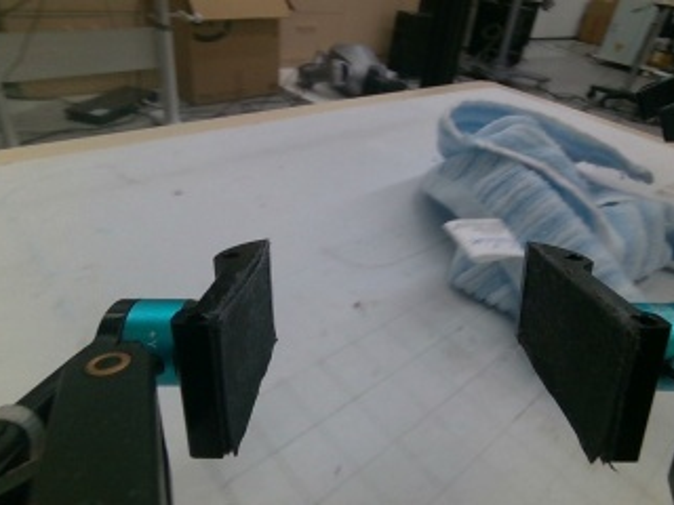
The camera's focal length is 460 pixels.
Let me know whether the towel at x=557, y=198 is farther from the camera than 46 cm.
no
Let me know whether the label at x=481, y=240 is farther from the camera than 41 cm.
no
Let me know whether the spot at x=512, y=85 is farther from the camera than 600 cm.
no
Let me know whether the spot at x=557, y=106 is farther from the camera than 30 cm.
yes
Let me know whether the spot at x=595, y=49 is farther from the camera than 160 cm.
yes
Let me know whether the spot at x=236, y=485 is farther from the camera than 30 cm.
no
